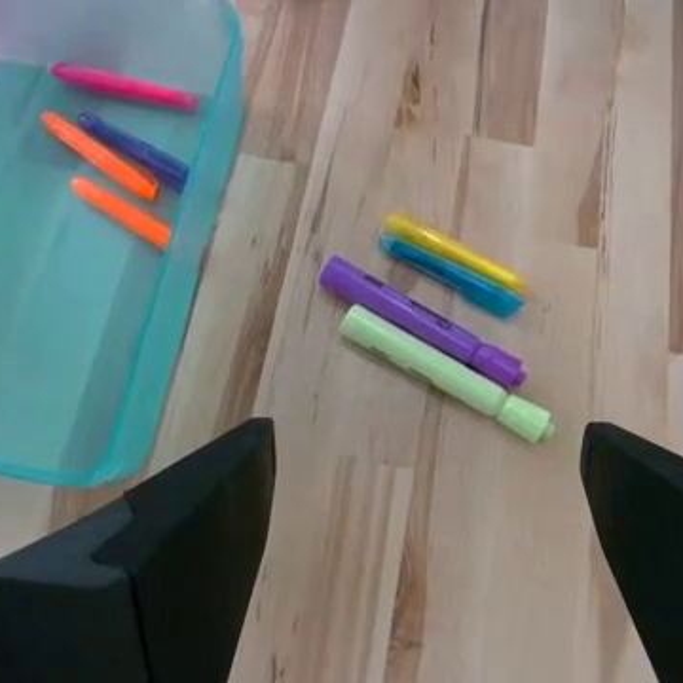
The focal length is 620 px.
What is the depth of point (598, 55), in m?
0.407
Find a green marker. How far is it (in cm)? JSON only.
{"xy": [522, 416], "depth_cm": 31.3}
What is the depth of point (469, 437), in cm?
32.2
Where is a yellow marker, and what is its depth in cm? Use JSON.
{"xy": [405, 226], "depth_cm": 34.7}
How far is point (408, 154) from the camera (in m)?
0.374
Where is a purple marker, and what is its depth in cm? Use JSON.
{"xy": [357, 287], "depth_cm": 33.0}
